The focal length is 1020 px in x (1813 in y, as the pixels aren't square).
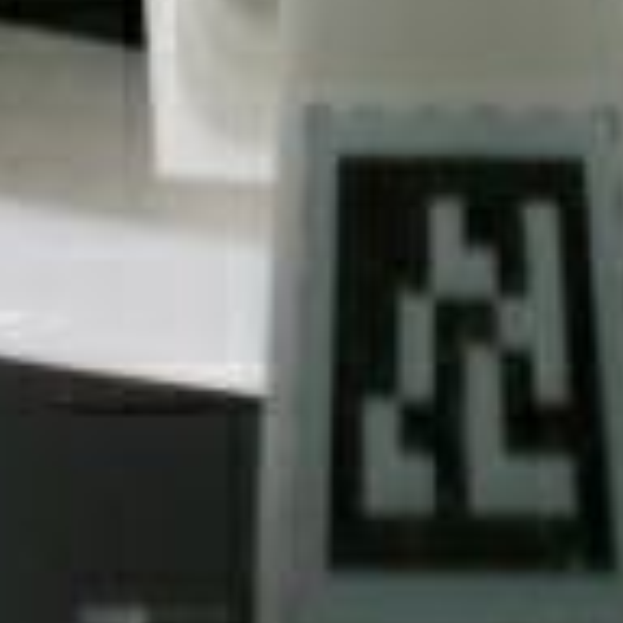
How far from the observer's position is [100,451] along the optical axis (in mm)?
245

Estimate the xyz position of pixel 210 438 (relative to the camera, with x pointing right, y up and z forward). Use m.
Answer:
(-0.023, -0.016, 0.243)

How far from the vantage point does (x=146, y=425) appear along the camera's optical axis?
0.793 feet

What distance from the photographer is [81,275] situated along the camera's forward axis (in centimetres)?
19.1

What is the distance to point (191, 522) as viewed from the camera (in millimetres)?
254

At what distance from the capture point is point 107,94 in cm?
19.5

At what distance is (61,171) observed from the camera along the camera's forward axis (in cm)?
18.9

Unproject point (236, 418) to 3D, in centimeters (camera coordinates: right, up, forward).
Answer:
(-1.7, -1.4, 24.0)

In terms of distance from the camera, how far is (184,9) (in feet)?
0.569

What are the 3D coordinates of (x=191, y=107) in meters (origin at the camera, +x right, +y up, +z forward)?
(-0.020, 0.020, 0.175)

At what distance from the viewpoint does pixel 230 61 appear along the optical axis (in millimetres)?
185

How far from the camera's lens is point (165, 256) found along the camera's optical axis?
188 mm
